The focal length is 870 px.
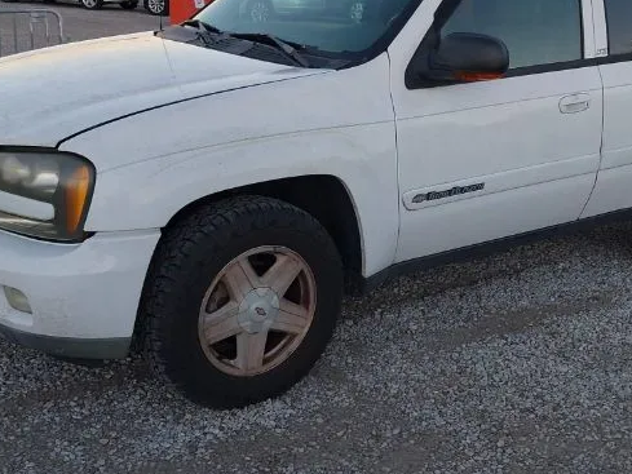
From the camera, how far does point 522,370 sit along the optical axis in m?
3.72

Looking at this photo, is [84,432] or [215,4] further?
[215,4]

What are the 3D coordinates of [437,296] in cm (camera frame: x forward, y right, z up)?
(444, 63, -30)

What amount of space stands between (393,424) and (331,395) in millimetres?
310

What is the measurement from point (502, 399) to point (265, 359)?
3.16ft

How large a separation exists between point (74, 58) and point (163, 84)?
72 cm

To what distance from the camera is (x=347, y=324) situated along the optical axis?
13.5 ft

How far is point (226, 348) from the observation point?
131 inches

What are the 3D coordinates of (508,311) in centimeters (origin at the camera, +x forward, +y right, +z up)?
(428, 96, -37)

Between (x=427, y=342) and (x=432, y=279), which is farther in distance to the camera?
(x=432, y=279)

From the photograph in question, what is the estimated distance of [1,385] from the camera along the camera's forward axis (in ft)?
11.5

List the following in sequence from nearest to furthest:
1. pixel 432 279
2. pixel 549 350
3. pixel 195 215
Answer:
pixel 195 215 → pixel 549 350 → pixel 432 279

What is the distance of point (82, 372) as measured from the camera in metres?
3.63

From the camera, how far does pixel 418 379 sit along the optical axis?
363cm

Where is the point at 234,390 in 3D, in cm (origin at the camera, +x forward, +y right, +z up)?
(329, -30, -57)

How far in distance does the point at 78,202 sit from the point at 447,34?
64.9 inches

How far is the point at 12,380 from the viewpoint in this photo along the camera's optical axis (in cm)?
355

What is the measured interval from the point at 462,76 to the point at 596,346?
146 cm

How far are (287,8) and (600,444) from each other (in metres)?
2.31

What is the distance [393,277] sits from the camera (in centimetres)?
371

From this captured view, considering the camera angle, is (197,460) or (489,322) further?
(489,322)

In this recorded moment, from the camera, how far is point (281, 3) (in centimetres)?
403

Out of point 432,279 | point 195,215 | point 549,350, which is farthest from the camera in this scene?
point 432,279
